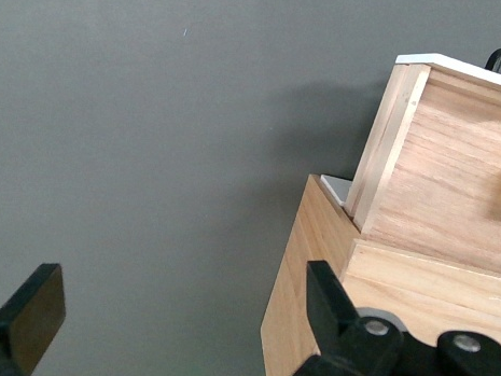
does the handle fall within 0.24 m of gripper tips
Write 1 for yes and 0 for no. 0
